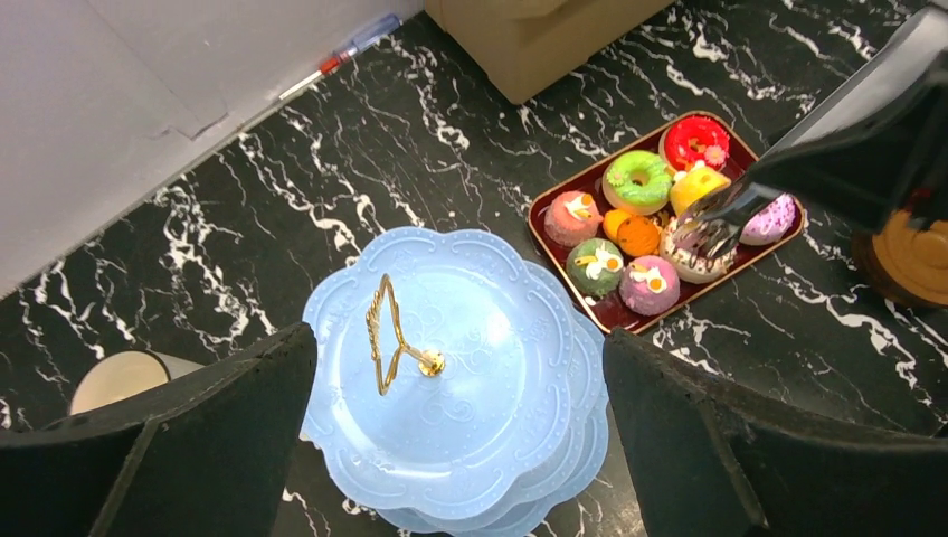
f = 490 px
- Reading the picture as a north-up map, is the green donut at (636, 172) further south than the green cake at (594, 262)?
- No
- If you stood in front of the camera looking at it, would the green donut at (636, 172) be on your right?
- No
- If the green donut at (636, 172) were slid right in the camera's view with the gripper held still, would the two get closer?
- No
